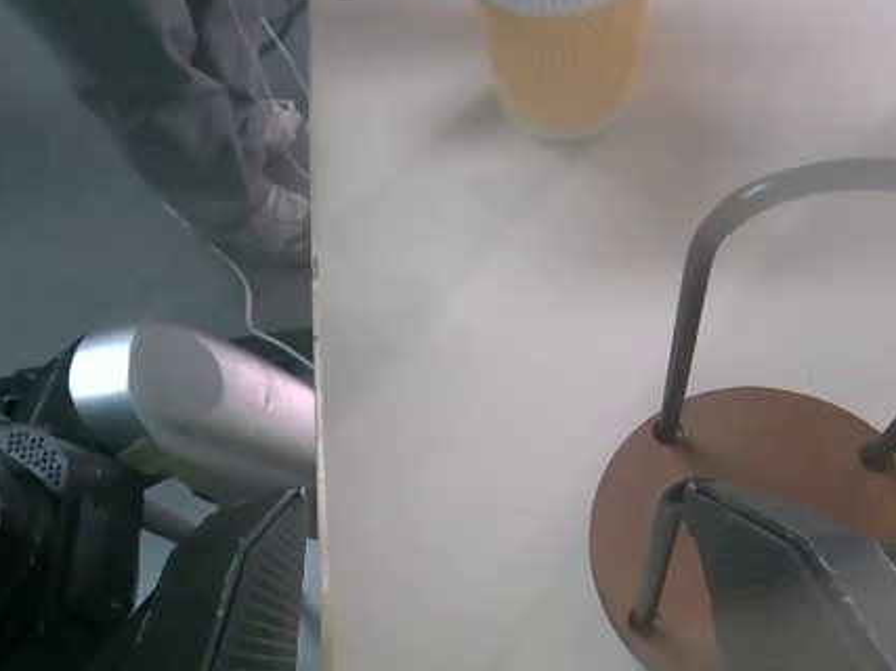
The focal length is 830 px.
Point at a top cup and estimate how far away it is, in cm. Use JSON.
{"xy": [563, 26], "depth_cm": 28.0}
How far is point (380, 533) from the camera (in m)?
0.279
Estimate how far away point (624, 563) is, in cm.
25.7
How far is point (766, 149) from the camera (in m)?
0.312
